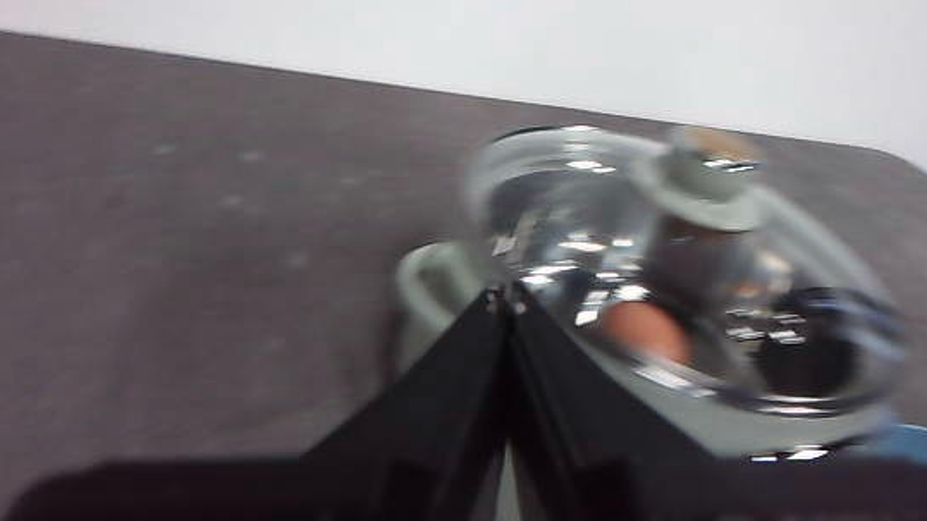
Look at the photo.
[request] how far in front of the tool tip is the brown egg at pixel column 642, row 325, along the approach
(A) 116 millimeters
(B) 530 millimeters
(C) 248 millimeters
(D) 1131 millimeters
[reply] (C)
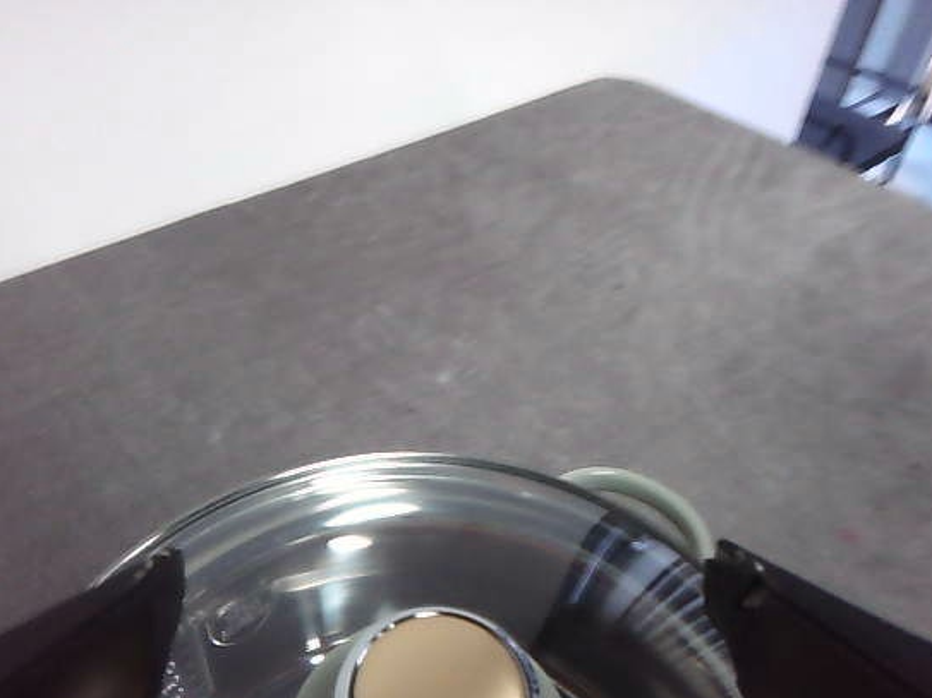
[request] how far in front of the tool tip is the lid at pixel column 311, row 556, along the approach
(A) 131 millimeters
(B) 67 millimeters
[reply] (A)
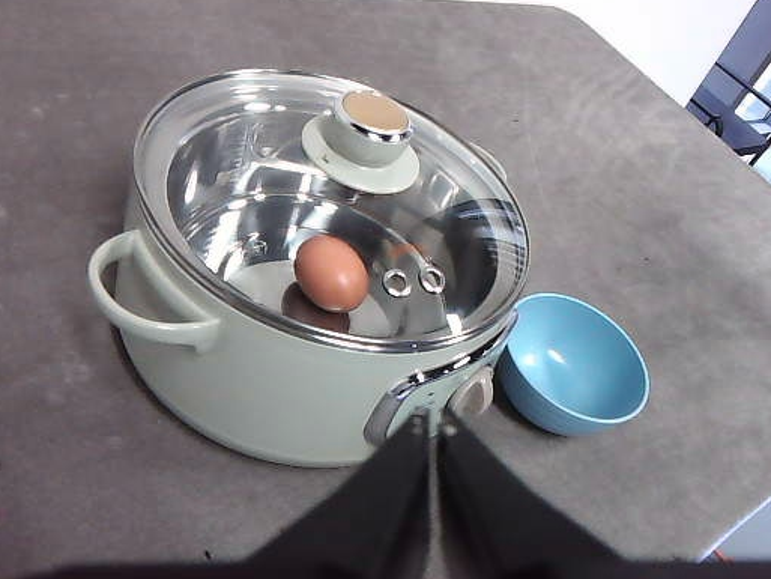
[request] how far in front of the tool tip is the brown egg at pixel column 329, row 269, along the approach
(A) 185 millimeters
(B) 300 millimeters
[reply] (B)
